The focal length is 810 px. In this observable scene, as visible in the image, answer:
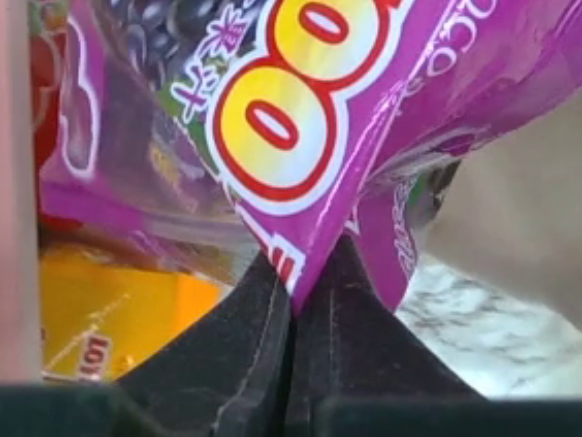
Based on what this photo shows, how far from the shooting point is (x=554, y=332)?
43.2 centimetres

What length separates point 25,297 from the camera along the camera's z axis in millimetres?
267

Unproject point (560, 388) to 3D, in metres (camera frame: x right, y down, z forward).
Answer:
(0.145, 0.091, 0.434)

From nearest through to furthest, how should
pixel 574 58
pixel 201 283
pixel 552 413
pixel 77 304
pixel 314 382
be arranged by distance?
pixel 552 413
pixel 314 382
pixel 574 58
pixel 77 304
pixel 201 283

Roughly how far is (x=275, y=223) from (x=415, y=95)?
27 mm

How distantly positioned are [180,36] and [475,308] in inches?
13.36

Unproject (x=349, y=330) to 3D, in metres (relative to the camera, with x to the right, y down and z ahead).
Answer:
(0.007, 0.013, 0.097)

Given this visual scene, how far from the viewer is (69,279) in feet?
1.219

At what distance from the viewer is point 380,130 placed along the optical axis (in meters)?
0.111

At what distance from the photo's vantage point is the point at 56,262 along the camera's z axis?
0.374 metres

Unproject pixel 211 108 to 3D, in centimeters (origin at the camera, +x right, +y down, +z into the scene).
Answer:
(-1.2, -1.7, 12.2)

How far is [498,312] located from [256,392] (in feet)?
1.231

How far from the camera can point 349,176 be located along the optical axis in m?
0.111

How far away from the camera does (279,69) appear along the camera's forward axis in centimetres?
11.6

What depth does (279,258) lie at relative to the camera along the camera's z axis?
4.56 inches

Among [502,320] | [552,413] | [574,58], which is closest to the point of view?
[552,413]

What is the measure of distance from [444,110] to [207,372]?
0.054m

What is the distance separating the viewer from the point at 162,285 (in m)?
0.384

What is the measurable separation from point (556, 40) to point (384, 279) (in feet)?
0.180

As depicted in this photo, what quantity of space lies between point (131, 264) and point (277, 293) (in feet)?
0.926

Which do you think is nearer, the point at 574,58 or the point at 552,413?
the point at 552,413

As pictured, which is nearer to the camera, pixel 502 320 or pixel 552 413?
pixel 552 413
